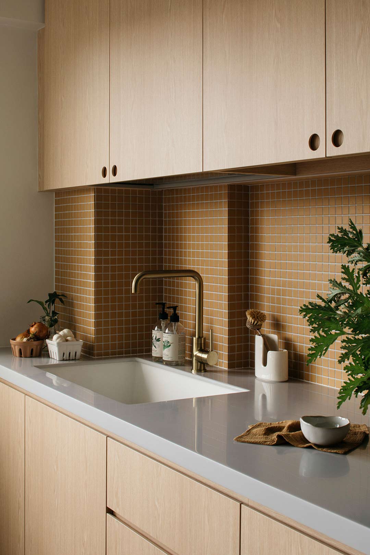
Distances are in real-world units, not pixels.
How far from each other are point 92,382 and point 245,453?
121 centimetres

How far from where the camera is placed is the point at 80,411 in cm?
181

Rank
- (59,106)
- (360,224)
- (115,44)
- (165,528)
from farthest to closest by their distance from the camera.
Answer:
(59,106), (115,44), (360,224), (165,528)

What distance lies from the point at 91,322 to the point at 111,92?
91cm

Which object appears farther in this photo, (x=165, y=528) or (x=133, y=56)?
(x=133, y=56)

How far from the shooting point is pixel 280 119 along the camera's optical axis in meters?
1.55

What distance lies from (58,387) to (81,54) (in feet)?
4.16

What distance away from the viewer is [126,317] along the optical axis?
2.64 metres

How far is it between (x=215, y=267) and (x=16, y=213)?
3.28ft

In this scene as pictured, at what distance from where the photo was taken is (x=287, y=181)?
2.11 m

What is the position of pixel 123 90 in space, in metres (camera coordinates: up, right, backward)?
(0.64, -0.21, -2.17)

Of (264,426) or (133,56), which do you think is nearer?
(264,426)

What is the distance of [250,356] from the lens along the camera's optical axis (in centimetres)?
234

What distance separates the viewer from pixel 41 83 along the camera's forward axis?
2762 mm

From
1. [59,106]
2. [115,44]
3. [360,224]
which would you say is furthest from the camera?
[59,106]

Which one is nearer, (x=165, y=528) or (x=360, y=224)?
(x=165, y=528)

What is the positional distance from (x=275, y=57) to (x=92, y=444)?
114 cm

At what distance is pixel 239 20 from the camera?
5.42 feet

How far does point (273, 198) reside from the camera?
2193mm

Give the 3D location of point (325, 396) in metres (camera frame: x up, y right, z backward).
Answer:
(-0.35, 0.42, -1.88)

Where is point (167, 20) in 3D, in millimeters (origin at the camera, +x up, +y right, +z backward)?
(786, -53, -1939)

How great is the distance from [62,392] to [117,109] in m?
0.98

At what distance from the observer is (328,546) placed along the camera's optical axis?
3.55 ft
